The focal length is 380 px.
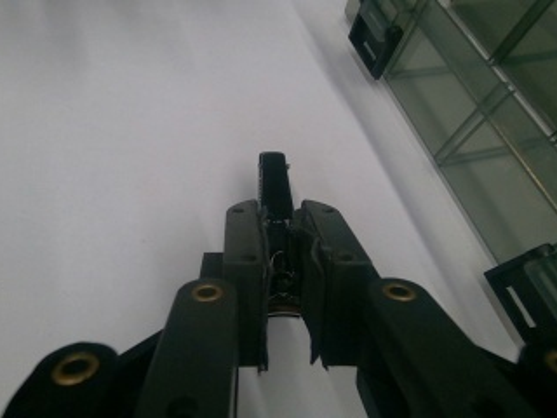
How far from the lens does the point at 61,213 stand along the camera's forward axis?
4.75 inches

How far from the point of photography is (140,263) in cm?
11.8

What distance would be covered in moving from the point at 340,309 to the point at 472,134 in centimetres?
9.2

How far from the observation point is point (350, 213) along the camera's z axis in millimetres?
140

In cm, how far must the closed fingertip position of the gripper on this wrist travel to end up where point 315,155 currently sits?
4.9

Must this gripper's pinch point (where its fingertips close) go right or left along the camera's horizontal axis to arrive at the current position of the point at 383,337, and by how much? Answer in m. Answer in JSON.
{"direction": "right", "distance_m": 0.018}

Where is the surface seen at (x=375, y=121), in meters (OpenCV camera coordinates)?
(0.041, -0.037, 0.165)

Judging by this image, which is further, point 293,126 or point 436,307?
point 293,126

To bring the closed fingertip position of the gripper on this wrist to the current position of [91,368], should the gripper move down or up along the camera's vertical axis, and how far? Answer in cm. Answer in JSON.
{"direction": "down", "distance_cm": 1.7}

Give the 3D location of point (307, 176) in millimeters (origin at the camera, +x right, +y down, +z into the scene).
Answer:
(11, -12, 145)

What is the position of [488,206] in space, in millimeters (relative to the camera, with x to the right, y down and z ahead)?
(72, -1, 136)

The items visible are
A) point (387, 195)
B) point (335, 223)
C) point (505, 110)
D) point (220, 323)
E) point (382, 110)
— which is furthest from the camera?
point (382, 110)

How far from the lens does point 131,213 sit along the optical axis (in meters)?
0.125

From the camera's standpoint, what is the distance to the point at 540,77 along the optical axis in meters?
0.176

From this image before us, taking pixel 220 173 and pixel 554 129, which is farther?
pixel 554 129

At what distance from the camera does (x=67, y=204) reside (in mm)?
123

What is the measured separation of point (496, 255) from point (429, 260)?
2.3 cm

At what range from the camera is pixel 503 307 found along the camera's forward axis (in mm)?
125

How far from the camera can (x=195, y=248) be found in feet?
0.405

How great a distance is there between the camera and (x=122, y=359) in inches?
2.32

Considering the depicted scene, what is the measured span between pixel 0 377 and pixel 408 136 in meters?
0.165

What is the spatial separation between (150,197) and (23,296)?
0.049 metres

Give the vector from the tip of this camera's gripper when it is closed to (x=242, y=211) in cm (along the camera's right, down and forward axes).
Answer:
(-0.8, -0.6, -1.9)

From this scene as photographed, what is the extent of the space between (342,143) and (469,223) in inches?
2.20

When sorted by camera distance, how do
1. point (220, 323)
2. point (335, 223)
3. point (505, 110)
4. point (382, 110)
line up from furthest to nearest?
1. point (382, 110)
2. point (505, 110)
3. point (335, 223)
4. point (220, 323)

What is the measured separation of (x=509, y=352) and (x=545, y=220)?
43 mm

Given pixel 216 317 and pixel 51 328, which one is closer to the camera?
pixel 216 317
